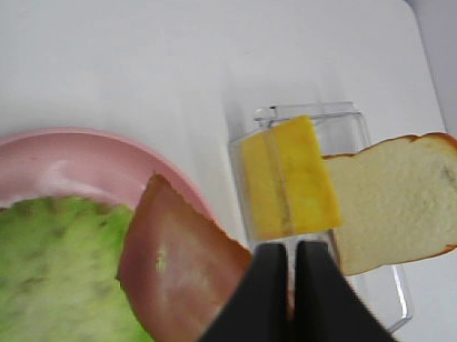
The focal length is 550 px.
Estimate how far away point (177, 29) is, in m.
0.421
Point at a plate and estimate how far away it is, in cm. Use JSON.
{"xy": [102, 167], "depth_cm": 33.0}
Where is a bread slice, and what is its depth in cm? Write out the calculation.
Pixel: (408, 192)
Endpoints: (391, 140), (418, 259)
Apparent size = √((418 − 391)² + (259 − 140)²) = 122 px
Real size ≈ 10.1 cm
Distance from the camera = focal length × real size / apparent size = 550 × 10.1 / 122 = 45.5 cm
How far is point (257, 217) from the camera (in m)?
0.418
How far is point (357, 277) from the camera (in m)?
0.513
